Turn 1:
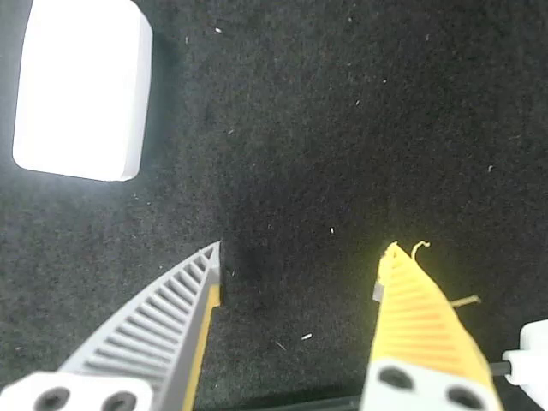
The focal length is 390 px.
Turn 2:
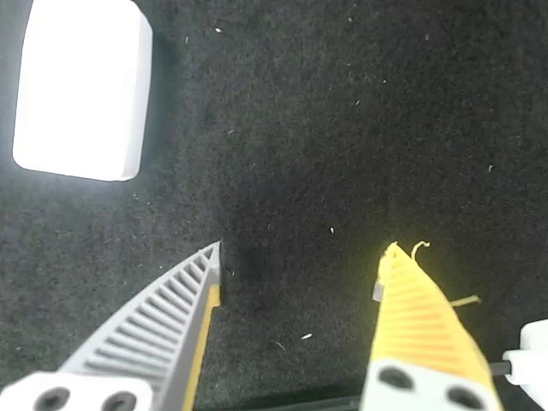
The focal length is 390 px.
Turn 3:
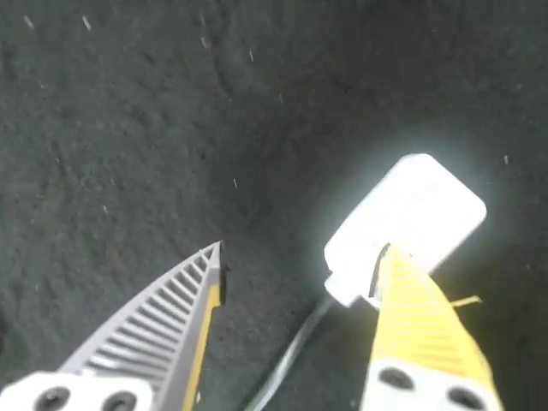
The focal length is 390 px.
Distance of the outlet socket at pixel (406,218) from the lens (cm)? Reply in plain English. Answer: The range from the camera to the outlet socket at pixel (406,218) is 13.7 cm.
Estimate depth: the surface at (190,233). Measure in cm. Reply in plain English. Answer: The distance between the lens and the surface at (190,233) is 15.7 cm.
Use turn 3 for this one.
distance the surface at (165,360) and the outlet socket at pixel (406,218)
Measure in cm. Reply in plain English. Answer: The distance separating the surface at (165,360) and the outlet socket at pixel (406,218) is roughly 9.3 cm.
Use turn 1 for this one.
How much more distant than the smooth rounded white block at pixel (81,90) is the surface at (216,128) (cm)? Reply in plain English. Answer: The surface at (216,128) sits deeper in the scene than the smooth rounded white block at pixel (81,90), by 2.3 cm.
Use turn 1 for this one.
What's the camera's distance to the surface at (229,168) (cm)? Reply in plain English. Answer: The photo places the surface at (229,168) at a depth of 13.4 cm.
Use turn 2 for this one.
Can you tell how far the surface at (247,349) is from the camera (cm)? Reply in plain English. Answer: The surface at (247,349) appears at a camera distance of 14.2 cm.
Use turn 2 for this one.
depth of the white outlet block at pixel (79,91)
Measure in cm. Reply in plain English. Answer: The distance between the lens and the white outlet block at pixel (79,91) is 10.9 cm.
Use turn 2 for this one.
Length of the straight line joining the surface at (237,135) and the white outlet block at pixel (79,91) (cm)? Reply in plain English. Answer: A string stretched from the surface at (237,135) to the white outlet block at pixel (79,91) would measure 4.9 cm.
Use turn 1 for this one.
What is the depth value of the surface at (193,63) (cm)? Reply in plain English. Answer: The estimated depth of the surface at (193,63) from the camera is 12.9 cm.
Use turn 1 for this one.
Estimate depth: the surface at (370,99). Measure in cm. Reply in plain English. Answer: The camera depth at the surface at (370,99) is 13.3 cm.
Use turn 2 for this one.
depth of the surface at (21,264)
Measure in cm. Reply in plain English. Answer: From where the picture was taken, the surface at (21,264) is about 13.5 cm away.
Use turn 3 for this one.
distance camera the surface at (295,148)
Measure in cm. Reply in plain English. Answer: Relative to the camera, the surface at (295,148) sits at a depth of 15.4 cm.
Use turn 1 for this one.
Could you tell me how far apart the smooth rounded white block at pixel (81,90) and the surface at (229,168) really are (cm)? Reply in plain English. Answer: The straight-line distance between the smooth rounded white block at pixel (81,90) and the surface at (229,168) is 5.0 cm.
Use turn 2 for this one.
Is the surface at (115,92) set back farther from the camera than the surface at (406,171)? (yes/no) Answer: No
